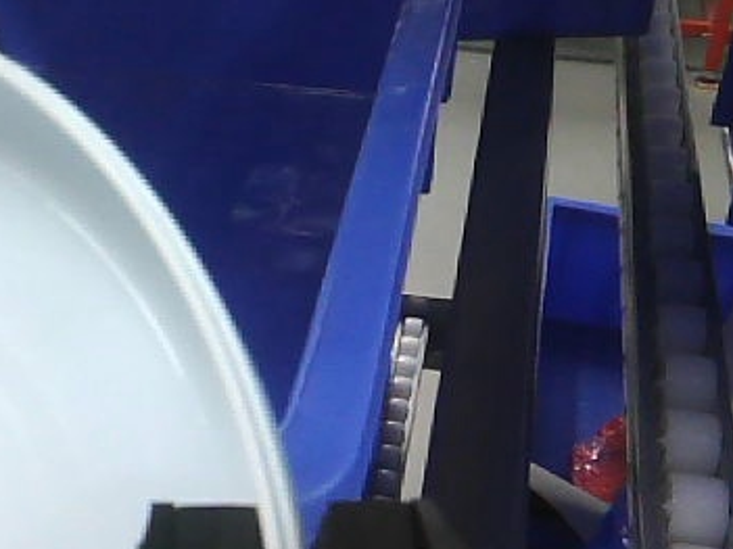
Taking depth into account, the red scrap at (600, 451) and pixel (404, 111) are 81.9 cm apart.
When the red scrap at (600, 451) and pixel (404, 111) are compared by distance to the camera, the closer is pixel (404, 111).
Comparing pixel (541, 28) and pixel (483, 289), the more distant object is pixel (541, 28).
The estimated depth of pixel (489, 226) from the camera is 52.9 cm.
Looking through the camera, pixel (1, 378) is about 14.9 cm away.
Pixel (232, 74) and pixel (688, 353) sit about 33.4 cm from each other.
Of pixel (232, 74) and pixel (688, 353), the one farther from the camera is pixel (232, 74).
